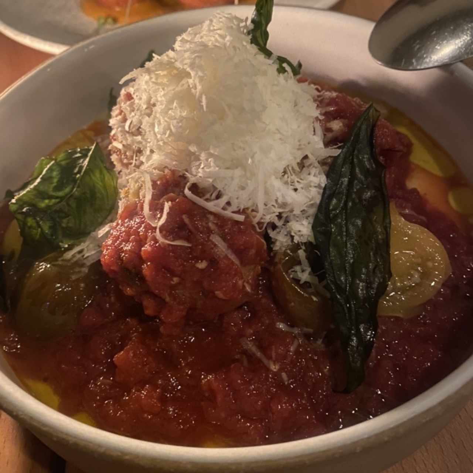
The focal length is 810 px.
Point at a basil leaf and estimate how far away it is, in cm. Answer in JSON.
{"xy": [354, 244], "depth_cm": 24.5}
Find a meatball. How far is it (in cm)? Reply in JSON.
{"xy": [186, 264], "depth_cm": 23.3}
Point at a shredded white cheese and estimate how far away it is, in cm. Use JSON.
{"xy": [225, 130], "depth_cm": 23.6}
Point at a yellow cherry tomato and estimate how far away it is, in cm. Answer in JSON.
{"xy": [413, 268], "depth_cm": 25.1}
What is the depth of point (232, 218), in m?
0.236
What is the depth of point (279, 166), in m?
0.242
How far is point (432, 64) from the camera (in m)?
0.284
